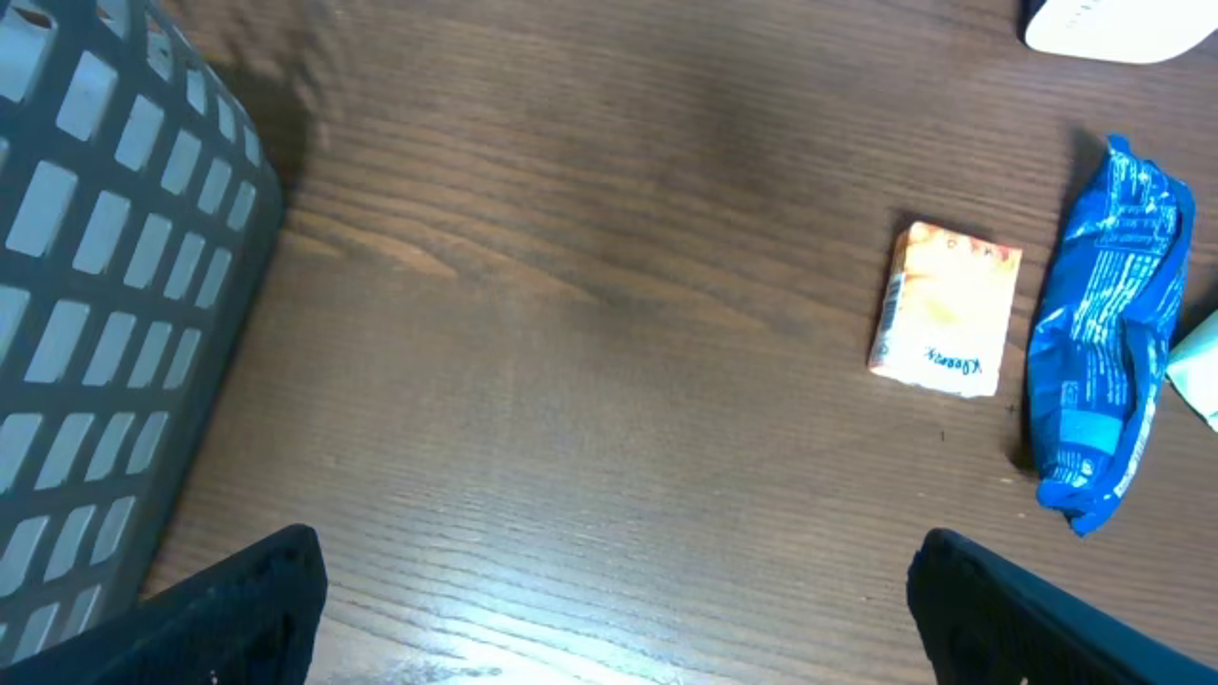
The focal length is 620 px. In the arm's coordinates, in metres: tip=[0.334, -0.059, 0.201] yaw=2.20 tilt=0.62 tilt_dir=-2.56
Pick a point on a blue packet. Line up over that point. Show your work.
Blue packet: at (1110, 305)
Going straight down, the gripper lands at: (597, 484)
Offset right in the image ≈ 0.251 m
Offset up in the image ≈ 0.088 m
Image right, in the arm's axes = (cos(yaw), sin(yaw)) = (cos(2.20), sin(2.20)) = (-0.589, 0.808)
Image up, in the arm's axes = (-sin(yaw), cos(yaw)) = (-0.808, -0.589)
Move = offset right · image right + offset up · image up = 0.251 · (-0.589, 0.808) + 0.088 · (-0.808, -0.589) = (-0.219, 0.151) m
Target = tip + move = (0.334, -0.059) + (-0.219, 0.151) = (0.115, 0.092) m
Length of the move = √((-0.219)² + 0.151²) = 0.266 m
Lined up before the move (within 0.02 m)? 0.266 ≥ 0.02, so no
